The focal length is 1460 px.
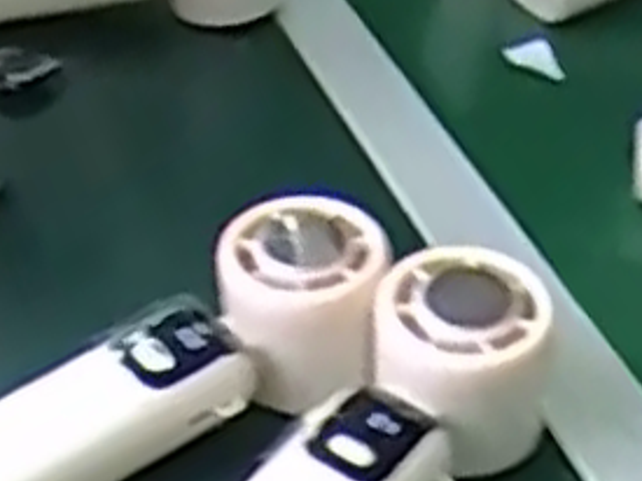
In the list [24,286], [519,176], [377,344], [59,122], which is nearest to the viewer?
[377,344]

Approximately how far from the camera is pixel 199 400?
459 mm

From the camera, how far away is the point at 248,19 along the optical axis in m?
0.721

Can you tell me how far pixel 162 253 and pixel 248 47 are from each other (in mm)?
137

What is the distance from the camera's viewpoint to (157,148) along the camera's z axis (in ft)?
2.235

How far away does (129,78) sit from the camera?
0.691m

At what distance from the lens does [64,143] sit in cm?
66.0

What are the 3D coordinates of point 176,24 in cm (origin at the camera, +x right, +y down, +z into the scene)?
(-7.1, -10.6, 71.4)

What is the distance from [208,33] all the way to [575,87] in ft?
0.688

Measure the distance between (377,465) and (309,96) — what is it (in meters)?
0.302

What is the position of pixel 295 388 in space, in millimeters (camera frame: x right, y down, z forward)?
(-9, 49, 483)

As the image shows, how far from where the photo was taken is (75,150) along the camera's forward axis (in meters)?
0.662

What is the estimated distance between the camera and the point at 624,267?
25.11 inches

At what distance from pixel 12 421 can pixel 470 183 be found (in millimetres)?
246

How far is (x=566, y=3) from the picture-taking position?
0.749 m

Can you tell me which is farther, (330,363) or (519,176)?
(519,176)

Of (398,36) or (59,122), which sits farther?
(398,36)

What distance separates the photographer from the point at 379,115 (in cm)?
63.7

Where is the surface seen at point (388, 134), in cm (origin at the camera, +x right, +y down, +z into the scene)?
(2.9, -4.6, 63.2)

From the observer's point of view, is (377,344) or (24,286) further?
(24,286)

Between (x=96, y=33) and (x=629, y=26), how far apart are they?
287mm

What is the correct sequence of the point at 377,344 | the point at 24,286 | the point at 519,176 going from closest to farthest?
the point at 377,344 → the point at 24,286 → the point at 519,176

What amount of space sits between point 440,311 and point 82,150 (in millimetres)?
257
